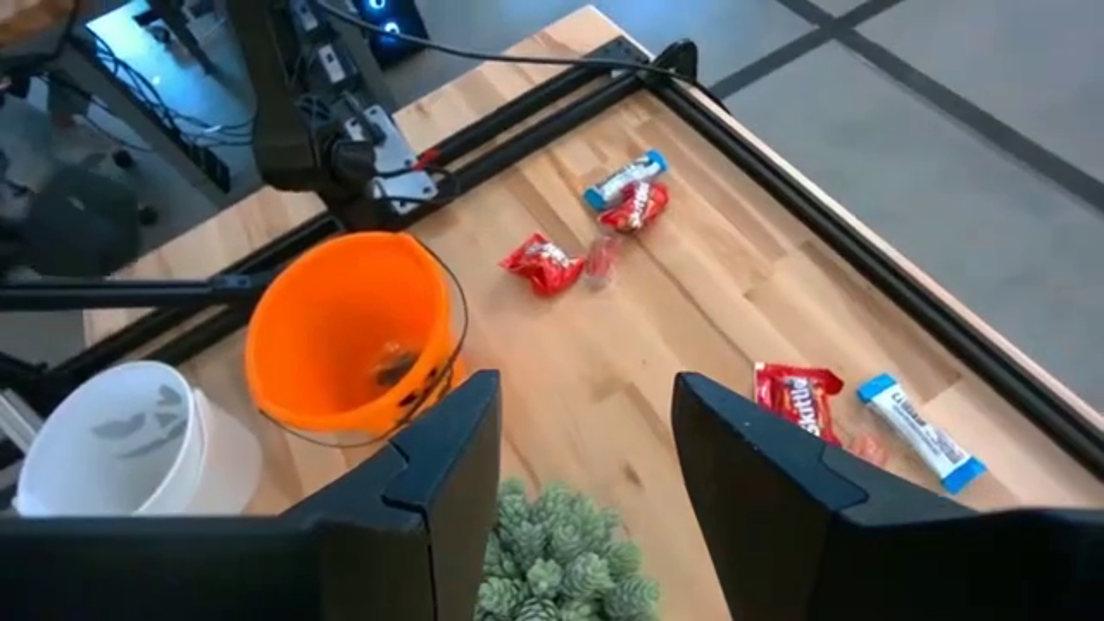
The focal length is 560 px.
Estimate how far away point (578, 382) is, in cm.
51.2
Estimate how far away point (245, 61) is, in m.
0.49
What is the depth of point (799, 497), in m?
0.07
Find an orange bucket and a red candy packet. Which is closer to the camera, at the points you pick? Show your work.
Orange bucket: at (354, 304), depth ≈ 50.3 cm
Red candy packet: at (646, 197), depth ≈ 56.1 cm
Depths: 50.3 < 56.1
Closer to the camera: orange bucket
